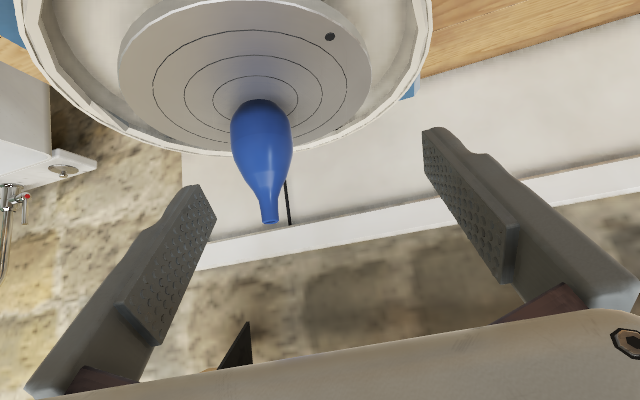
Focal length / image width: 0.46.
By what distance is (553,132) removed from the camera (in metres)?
0.579

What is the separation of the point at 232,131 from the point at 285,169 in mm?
75

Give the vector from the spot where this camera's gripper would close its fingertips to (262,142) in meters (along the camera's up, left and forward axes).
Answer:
(0.053, 0.059, 0.191)

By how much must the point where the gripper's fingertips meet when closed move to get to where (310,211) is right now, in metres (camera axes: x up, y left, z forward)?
(-0.036, 0.017, 0.544)

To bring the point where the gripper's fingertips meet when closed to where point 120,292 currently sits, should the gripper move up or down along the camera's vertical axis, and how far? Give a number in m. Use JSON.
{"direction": "down", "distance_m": 0.038}

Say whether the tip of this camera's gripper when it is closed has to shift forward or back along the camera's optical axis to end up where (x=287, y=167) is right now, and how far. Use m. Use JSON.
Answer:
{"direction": "forward", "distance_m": 0.214}

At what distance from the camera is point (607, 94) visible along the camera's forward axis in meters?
0.566

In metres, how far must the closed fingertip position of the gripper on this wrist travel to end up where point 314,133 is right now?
0.333

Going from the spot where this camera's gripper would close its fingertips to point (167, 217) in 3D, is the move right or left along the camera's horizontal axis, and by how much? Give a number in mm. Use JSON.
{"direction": "left", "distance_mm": 57}

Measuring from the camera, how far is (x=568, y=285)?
0.062 m

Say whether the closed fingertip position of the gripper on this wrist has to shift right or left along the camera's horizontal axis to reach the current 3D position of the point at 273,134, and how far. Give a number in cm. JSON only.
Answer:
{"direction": "left", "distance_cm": 4.8}

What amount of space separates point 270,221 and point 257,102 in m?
0.139

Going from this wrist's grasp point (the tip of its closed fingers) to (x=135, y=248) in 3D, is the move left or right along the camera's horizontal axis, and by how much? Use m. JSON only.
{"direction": "left", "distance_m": 0.062}

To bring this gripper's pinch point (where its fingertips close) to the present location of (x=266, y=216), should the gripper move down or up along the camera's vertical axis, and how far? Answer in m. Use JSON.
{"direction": "down", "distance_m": 0.029}

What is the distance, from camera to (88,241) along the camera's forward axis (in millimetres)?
933

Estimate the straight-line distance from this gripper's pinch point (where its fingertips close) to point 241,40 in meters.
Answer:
0.195

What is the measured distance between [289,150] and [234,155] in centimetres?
6.3

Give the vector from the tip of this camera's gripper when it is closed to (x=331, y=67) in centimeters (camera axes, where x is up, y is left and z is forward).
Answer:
(13.1, -1.6, 18.0)

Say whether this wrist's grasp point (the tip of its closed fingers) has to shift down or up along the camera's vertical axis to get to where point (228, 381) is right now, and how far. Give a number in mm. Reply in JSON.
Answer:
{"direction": "down", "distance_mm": 38}

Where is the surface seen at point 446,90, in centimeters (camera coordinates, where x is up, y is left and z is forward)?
(23.5, -27.1, 65.5)
